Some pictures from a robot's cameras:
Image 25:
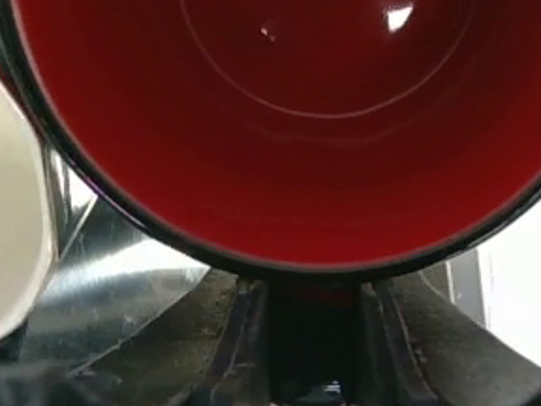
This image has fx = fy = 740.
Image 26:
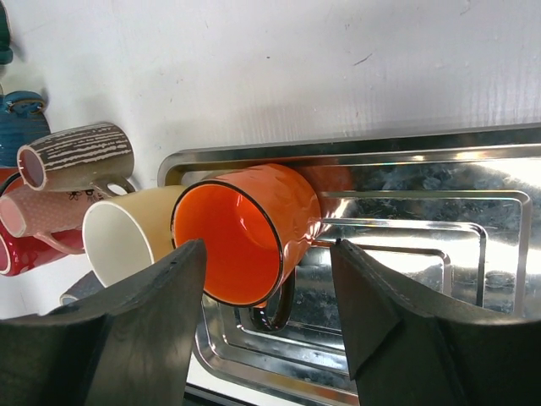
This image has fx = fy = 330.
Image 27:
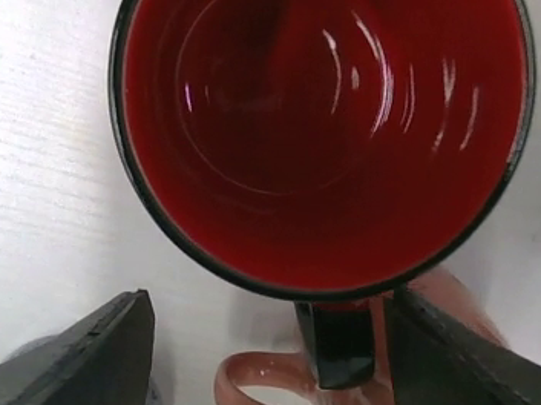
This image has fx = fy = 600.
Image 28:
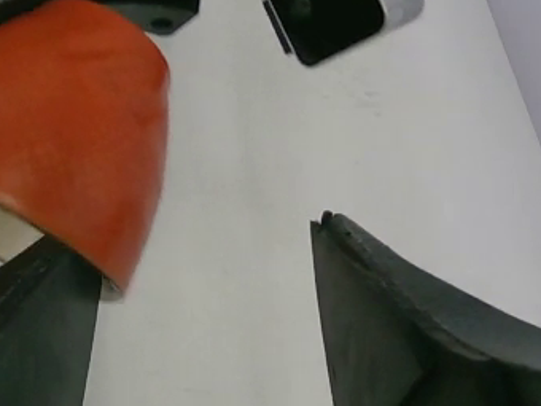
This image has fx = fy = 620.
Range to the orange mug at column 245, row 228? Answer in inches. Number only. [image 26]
11.7
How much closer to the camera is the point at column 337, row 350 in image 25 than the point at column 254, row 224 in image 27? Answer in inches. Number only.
2.0
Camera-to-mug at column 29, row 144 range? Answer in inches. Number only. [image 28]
4.4
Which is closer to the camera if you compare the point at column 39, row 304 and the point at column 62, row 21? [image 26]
point at column 62, row 21
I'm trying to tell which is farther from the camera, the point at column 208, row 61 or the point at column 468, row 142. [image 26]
point at column 208, row 61
